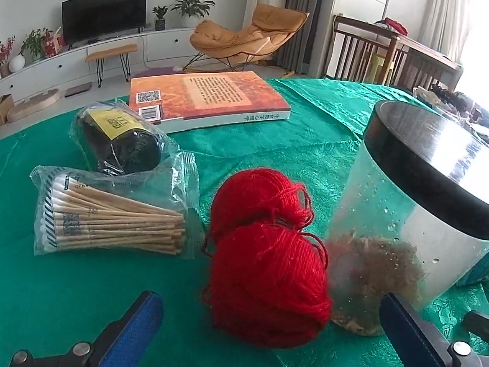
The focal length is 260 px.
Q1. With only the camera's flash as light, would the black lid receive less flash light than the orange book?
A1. no

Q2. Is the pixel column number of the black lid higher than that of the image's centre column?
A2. yes

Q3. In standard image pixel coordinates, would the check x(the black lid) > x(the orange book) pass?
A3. yes

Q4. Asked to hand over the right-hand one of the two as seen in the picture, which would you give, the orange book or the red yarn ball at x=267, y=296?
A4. the red yarn ball

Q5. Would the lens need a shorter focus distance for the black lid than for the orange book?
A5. yes

